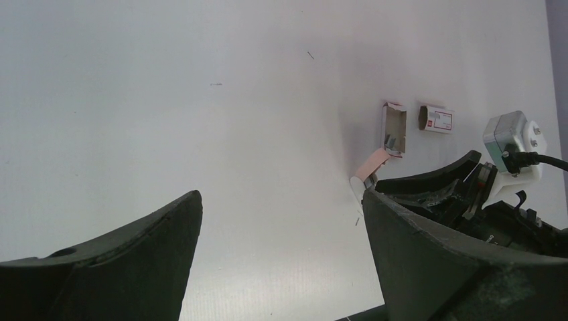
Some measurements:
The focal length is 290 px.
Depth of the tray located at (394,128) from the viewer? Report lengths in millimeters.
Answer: 433 mm
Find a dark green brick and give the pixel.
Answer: not in the image
